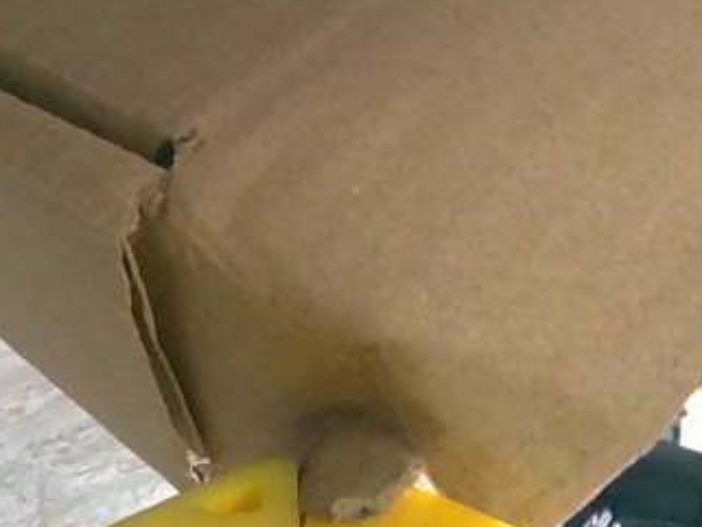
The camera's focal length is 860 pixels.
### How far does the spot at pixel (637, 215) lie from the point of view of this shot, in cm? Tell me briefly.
Looks like 10.1 cm.

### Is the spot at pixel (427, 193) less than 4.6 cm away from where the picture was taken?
No.

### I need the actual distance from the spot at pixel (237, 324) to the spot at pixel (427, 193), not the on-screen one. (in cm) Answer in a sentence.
It comes to 2.4 cm.

